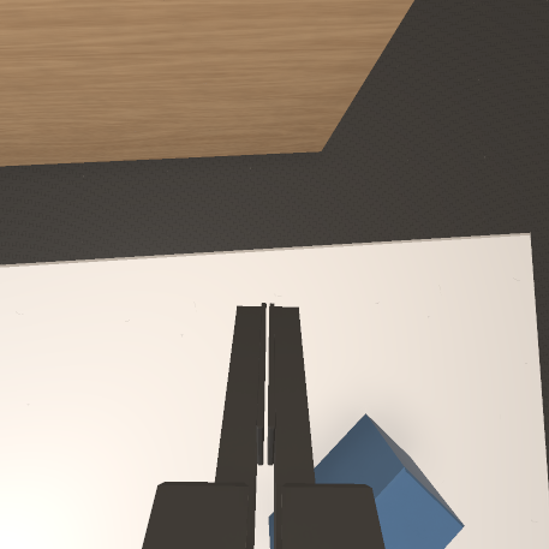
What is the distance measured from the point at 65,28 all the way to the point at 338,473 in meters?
0.605

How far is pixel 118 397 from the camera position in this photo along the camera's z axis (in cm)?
24.3

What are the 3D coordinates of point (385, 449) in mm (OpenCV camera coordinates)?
(70, 111, 212)

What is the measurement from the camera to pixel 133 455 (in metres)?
0.246

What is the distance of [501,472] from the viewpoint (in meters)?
0.265

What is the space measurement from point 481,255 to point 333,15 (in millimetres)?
391

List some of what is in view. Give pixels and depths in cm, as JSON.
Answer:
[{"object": "block", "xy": [397, 500], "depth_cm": 19.1}]

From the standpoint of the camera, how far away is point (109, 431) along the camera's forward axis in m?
0.244

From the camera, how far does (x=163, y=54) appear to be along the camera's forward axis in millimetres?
479

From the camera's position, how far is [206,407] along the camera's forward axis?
9.75 inches

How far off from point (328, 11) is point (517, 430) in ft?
1.704

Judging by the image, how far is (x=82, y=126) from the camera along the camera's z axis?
711 millimetres

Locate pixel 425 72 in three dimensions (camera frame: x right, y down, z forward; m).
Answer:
(0.494, -0.664, 1.009)

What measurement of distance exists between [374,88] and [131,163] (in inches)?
31.97

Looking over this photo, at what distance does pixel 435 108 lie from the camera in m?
1.017
